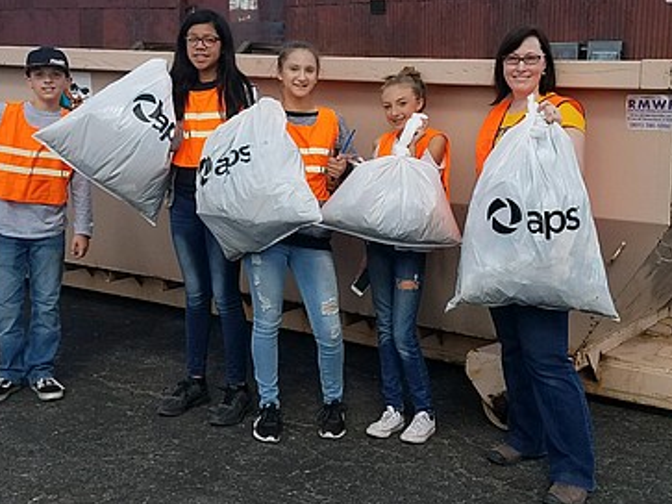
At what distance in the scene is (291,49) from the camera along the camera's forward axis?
3.62 m

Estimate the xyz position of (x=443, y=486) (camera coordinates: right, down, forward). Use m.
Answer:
(0.38, 0.83, 3.45)

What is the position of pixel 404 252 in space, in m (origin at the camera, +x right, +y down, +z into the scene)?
(0.26, 0.00, 3.61)

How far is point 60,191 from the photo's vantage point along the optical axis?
4.09 m

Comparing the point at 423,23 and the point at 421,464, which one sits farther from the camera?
the point at 423,23

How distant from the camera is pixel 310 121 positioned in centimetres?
368

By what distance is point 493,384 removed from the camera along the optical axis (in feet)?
12.9

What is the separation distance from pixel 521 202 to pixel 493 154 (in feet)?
0.75

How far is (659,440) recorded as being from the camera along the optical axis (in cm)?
386

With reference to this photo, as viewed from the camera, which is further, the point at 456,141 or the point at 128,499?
the point at 456,141

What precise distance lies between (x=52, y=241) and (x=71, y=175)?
31 centimetres

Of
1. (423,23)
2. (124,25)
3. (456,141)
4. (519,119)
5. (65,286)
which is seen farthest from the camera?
(124,25)

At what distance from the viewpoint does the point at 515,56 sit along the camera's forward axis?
331cm

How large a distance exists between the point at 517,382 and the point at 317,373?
135 centimetres

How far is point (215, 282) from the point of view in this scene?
12.8 feet

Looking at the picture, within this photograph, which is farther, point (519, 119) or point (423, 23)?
point (423, 23)

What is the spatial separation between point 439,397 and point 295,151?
147cm

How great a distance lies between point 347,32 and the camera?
43.6ft

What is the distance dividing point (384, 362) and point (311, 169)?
834 mm

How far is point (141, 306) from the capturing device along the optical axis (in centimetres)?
594

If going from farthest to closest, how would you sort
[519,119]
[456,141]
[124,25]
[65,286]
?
[124,25], [65,286], [456,141], [519,119]

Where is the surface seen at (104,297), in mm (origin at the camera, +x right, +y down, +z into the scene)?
(-1481, 283, 6120)

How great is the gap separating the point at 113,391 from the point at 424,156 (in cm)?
189
